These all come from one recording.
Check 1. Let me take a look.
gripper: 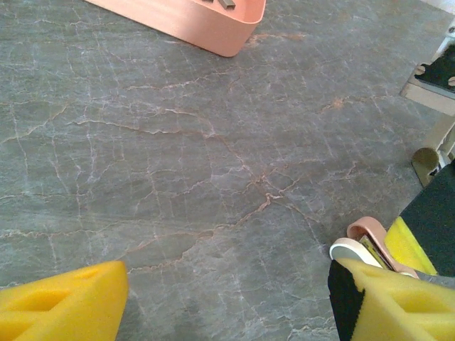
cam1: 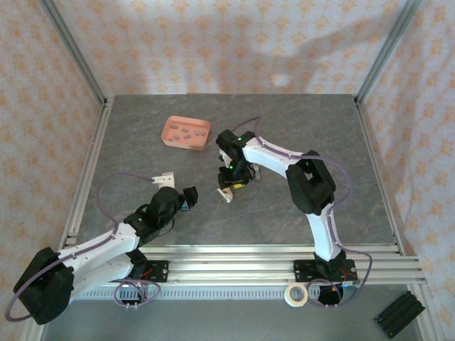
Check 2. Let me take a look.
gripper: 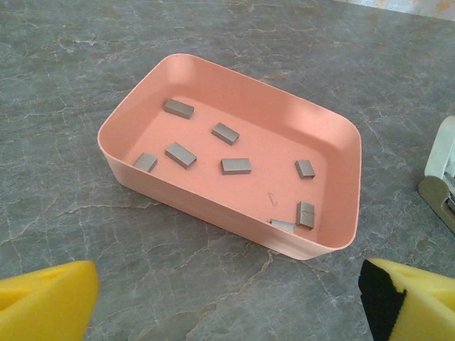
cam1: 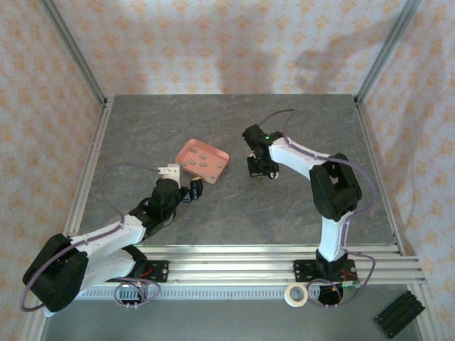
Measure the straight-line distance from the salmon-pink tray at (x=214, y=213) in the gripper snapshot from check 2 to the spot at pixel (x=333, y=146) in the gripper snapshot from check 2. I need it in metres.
About 0.141 m, straight-line.
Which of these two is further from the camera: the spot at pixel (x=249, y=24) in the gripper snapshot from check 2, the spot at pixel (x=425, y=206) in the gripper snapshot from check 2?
Probably the spot at pixel (x=249, y=24) in the gripper snapshot from check 2.
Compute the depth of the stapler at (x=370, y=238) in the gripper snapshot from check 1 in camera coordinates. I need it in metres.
Looks like 0.201 m.
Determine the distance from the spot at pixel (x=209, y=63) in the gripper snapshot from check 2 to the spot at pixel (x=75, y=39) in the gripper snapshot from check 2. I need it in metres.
Roughly 0.161 m.
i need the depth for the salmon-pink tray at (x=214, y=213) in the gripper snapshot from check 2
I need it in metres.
Looks like 0.184 m.
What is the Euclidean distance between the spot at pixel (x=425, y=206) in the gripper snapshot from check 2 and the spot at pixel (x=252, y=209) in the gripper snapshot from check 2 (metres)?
Somewhere around 0.176 m.
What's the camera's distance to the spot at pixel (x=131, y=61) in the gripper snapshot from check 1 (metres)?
About 0.229 m from the camera.
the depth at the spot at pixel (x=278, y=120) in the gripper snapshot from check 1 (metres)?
The spot at pixel (x=278, y=120) in the gripper snapshot from check 1 sits about 0.256 m away.
